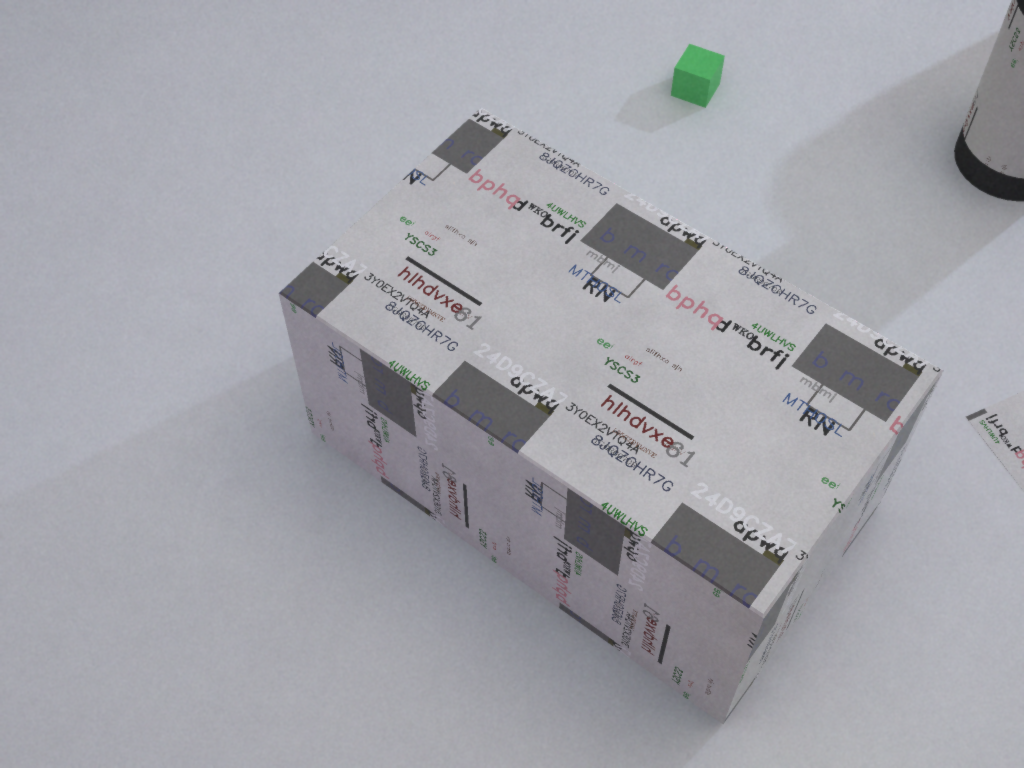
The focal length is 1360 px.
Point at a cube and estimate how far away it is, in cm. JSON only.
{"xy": [697, 75], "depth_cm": 62.3}
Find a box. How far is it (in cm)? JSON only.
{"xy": [603, 401], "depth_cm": 43.6}
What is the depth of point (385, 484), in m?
0.52
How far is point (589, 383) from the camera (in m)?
0.44
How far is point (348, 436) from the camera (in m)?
0.51
